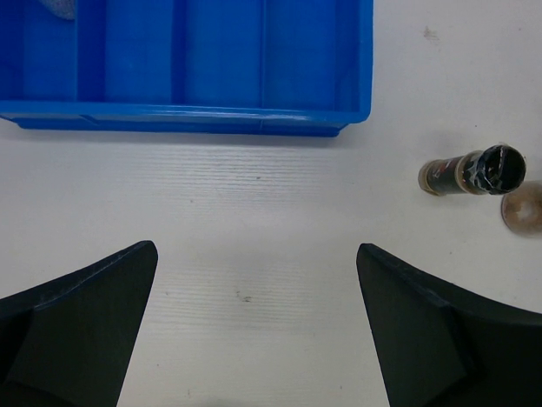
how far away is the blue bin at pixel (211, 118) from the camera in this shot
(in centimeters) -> 29.5
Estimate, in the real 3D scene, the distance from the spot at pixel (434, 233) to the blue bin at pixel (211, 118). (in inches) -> 10.6
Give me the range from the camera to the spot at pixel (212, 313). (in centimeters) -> 35.7
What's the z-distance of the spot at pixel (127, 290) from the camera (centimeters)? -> 11.9
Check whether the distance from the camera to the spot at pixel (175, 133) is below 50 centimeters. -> yes
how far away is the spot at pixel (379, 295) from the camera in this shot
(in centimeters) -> 12.0
